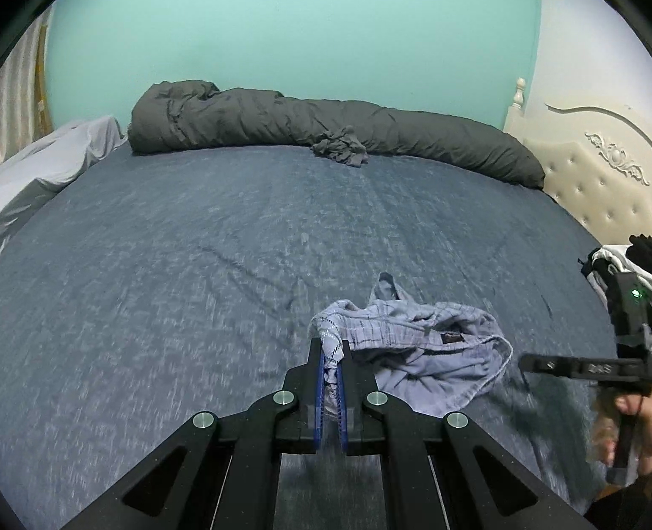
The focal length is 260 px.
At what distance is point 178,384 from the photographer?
21.1 cm

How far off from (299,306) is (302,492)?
21.1cm

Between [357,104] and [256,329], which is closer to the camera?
[256,329]

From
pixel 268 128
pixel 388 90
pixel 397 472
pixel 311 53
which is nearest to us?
pixel 397 472

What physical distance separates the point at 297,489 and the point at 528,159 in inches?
52.53

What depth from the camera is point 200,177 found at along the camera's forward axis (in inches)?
22.14

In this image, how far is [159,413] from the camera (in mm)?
183

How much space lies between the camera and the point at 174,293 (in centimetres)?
29.3

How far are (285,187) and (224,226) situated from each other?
0.635 ft

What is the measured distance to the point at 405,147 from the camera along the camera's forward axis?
2.731ft

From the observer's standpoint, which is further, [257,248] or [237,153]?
[237,153]

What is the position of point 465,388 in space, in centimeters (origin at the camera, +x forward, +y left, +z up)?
(16.5, -10.9, -9.5)

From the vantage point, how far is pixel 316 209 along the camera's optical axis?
1.627 feet

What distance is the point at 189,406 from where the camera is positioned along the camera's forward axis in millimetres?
198

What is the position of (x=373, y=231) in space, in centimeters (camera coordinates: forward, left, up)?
(46.4, -8.5, 6.0)

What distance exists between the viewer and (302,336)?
28.5cm

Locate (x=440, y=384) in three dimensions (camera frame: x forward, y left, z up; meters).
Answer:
(0.162, -0.084, -0.086)

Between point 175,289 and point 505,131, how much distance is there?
1.655 meters

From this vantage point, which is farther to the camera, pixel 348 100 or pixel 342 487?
pixel 348 100

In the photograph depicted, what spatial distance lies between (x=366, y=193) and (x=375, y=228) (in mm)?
155

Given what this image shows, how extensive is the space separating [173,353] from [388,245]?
36.2 centimetres

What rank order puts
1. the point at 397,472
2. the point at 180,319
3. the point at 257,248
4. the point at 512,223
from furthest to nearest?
the point at 512,223
the point at 257,248
the point at 180,319
the point at 397,472

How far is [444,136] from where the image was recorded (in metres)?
0.827
